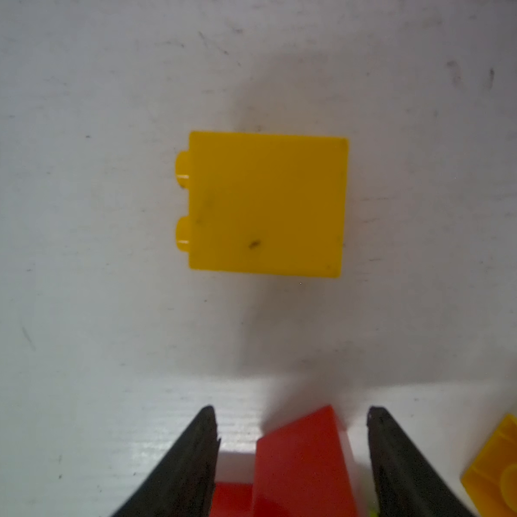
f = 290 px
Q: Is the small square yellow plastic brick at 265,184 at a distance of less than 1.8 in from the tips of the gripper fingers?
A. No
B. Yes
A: A. No
